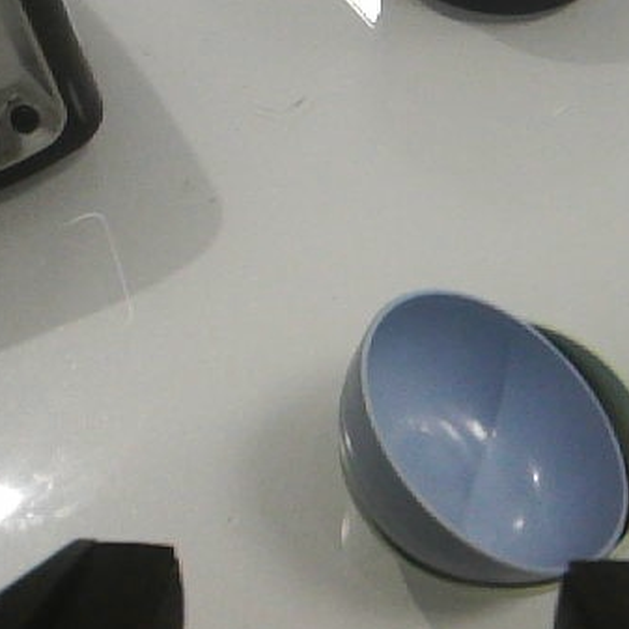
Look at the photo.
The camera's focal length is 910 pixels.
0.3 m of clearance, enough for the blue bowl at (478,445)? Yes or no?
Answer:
yes
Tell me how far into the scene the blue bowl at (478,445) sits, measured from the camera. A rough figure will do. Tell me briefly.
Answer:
The range from the camera to the blue bowl at (478,445) is 44 cm.
